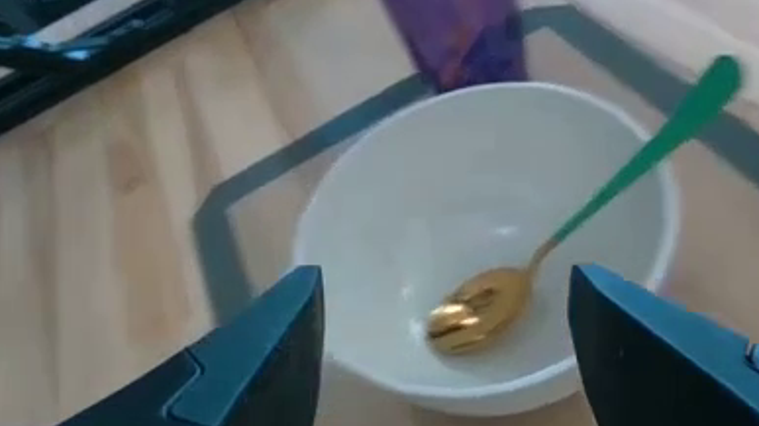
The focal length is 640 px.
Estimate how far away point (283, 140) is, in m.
0.442
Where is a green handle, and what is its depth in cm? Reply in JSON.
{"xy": [710, 95], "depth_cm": 21.7}
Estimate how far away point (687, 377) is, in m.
0.071
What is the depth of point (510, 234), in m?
0.302
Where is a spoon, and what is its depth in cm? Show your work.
Location: (485, 305)
Edges: (435, 349), (740, 79)
Size in pixels = sqrt((740 - 435)^2 + (349 - 79)^2) = 407 px
Actual size ≈ 16.1 cm
Distance = focal length * actual size / size in pixels = 640 * 16.1 / 407 = 25.3 cm
